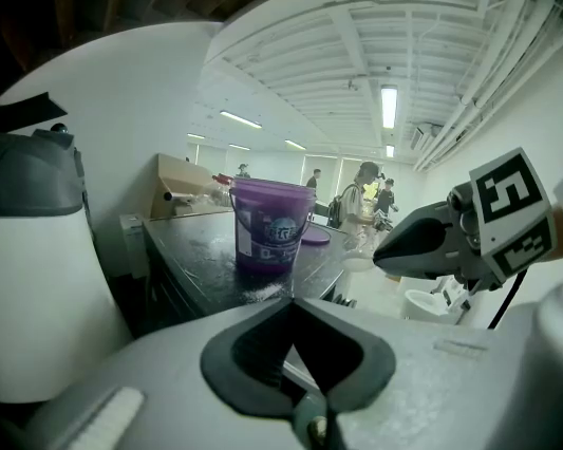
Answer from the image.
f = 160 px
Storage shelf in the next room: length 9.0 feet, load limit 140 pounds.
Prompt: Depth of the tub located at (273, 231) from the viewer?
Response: 263mm.

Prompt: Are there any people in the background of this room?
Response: Yes, there are a few.

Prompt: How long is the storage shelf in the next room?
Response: The storage shelf in the next room is 9.0 feet long.

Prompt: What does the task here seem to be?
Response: Possibly handling a bucket with grippers.

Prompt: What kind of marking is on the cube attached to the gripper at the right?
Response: It has black and white square patterns that look like coded markers.

